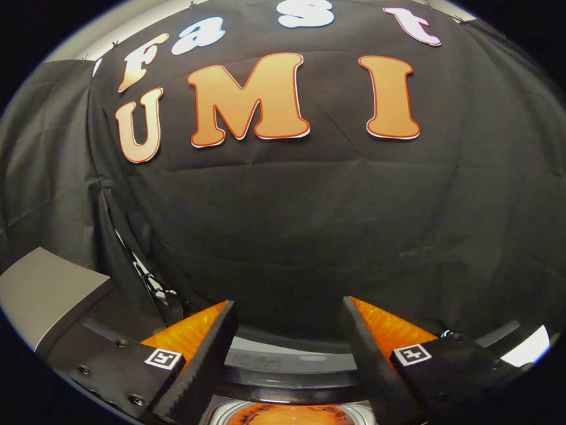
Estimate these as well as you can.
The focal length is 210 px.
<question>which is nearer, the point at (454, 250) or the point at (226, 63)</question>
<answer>point at (226, 63)</answer>
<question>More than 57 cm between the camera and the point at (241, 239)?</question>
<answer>Yes.</answer>
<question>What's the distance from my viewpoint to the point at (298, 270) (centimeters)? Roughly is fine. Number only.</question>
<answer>75</answer>
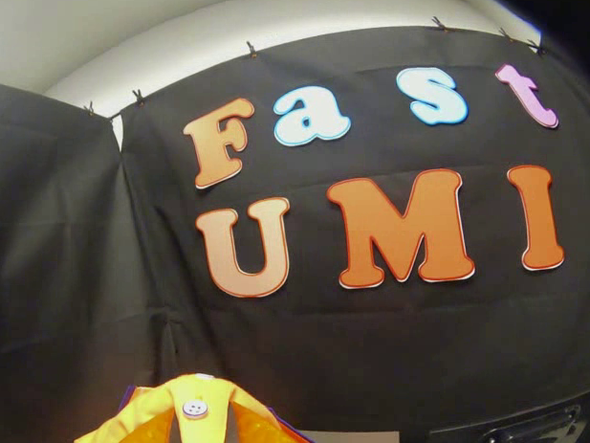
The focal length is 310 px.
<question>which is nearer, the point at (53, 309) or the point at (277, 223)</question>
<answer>point at (53, 309)</answer>
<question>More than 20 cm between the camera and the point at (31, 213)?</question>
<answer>Yes.</answer>
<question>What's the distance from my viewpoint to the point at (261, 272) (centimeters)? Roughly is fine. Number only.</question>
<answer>93</answer>
